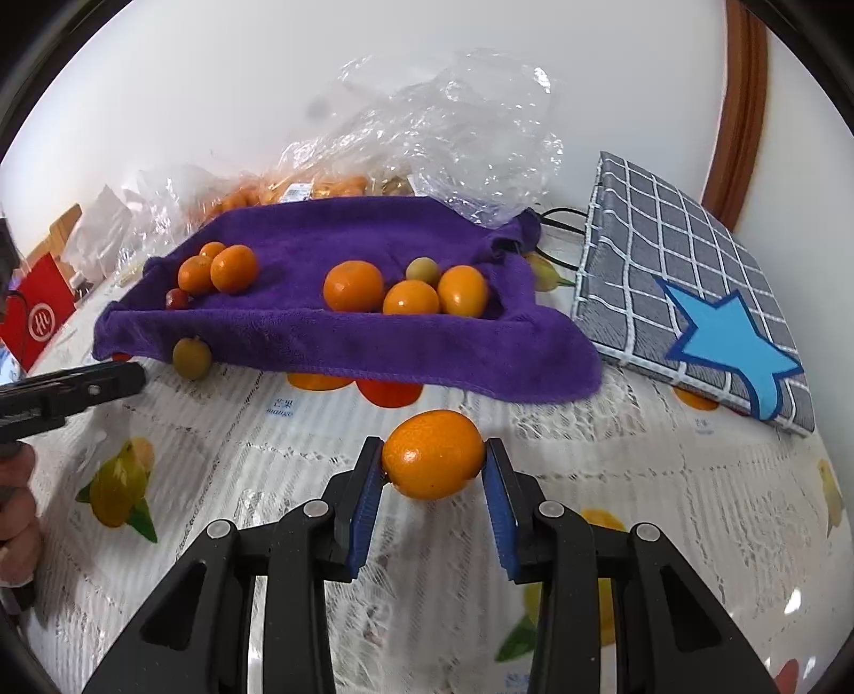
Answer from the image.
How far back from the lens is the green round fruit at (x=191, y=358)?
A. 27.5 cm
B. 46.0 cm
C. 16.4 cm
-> C. 16.4 cm
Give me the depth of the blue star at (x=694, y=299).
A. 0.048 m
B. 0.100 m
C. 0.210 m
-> C. 0.210 m
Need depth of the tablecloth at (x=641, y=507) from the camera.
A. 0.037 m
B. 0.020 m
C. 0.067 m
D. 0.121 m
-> D. 0.121 m
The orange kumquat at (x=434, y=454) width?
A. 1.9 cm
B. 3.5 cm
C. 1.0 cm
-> B. 3.5 cm
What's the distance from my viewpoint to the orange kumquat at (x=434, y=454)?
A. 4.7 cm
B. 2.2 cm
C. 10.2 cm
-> C. 10.2 cm
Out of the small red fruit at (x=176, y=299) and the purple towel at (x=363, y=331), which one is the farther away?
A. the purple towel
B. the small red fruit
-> B. the small red fruit
